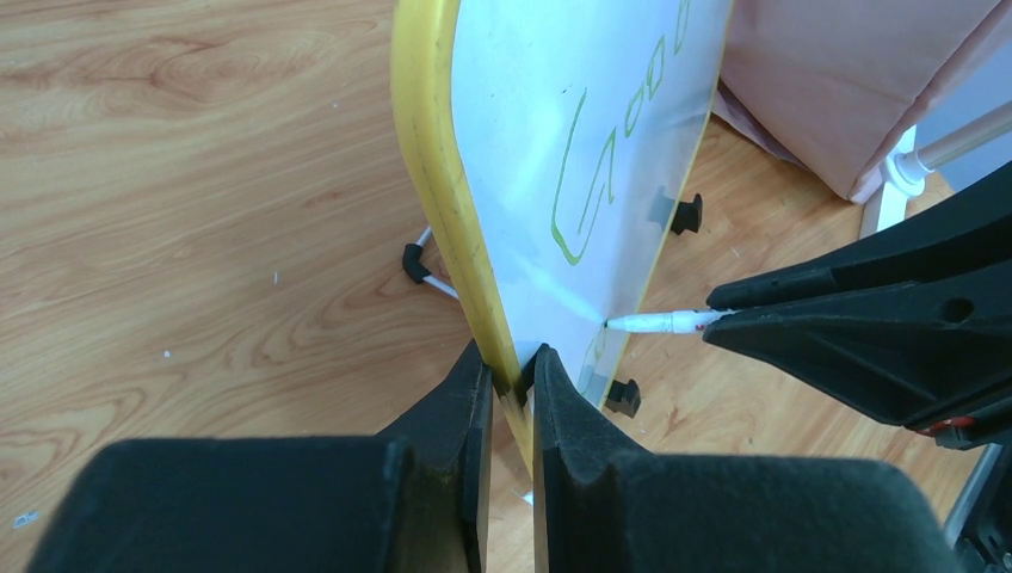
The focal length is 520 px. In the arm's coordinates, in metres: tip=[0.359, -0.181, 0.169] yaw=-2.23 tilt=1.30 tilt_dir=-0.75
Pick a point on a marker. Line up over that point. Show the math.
Marker: at (683, 321)
Where the gripper would land: (512, 356)
Offset right in the picture ≈ 0.085 m
Offset up in the picture ≈ 0.034 m
Picture right, in the arm's axes = (cos(yaw), sin(yaw)) = (cos(-2.23), sin(-2.23)) = (-0.612, -0.790)
Picture up, in the arm's axes = (-sin(yaw), cos(yaw)) = (0.790, -0.612)
Move = offset right × picture right + offset up × picture up = 0.085 × (-0.612, -0.790) + 0.034 × (0.790, -0.612) = (-0.025, -0.088) m
New position = tip + move = (0.359, -0.181) + (-0.025, -0.088) = (0.334, -0.269) m
Length of the move = √((-0.025)² + (-0.088)²) = 0.091 m
Lined up before moving (within 0.02 m)? 0.091 ≥ 0.02, so no
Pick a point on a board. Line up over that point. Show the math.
Board: at (553, 92)
Where the gripper would land: (512, 356)
Offset right in the picture ≈ -0.013 m (as if seen from straight overhead; perspective puts the point's pixel right of the landing spot)
Offset up in the picture ≈ 0.037 m
Picture right, in the arm's axes = (cos(yaw), sin(yaw)) = (cos(-2.23), sin(-2.23)) = (-0.612, -0.790)
Picture up, in the arm's axes = (-sin(yaw), cos(yaw)) = (0.790, -0.612)
Move = offset right × picture right + offset up × picture up = -0.013 × (-0.612, -0.790) + 0.037 × (0.790, -0.612) = (0.037, -0.012) m
New position = tip + move = (0.359, -0.181) + (0.037, -0.012) = (0.396, -0.193) m
Length of the move = √(0.037² + (-0.012)²) = 0.039 m
Lined up before moving (within 0.02 m)? 0.039 ≥ 0.02, so no
